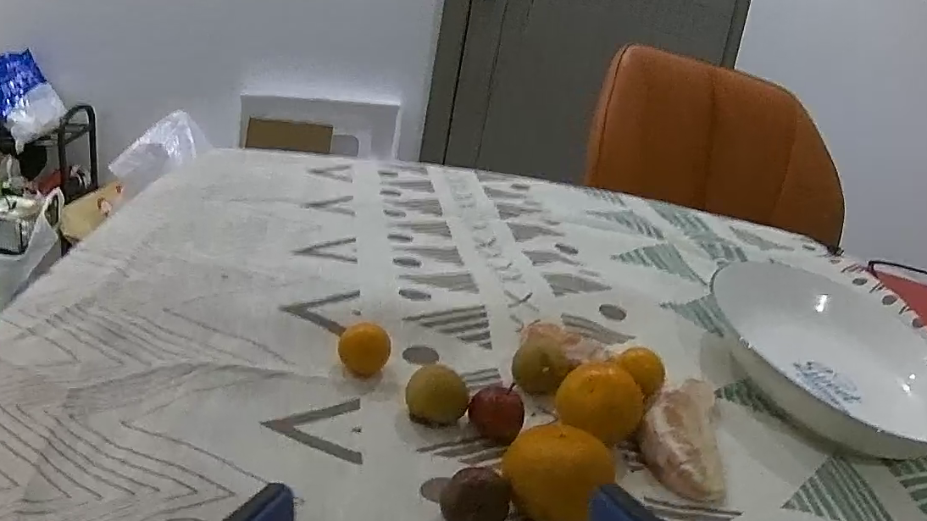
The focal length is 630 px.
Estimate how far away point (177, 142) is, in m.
1.49
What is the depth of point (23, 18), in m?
1.40
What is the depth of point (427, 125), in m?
1.73
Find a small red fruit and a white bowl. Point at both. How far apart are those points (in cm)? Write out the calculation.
Small red fruit: at (496, 412), depth ≈ 27.2 cm
White bowl: at (821, 346), depth ≈ 39.9 cm
Offset in the image plane ≈ 25.1 cm
Depth offset = 39.9 - 27.2 = 12.7 cm
Total distance = √(offset in the image plane² + depth offset²) = √(25.1² + 12.7²) = 28.1 cm
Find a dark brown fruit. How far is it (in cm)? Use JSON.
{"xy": [473, 503], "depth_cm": 22.1}
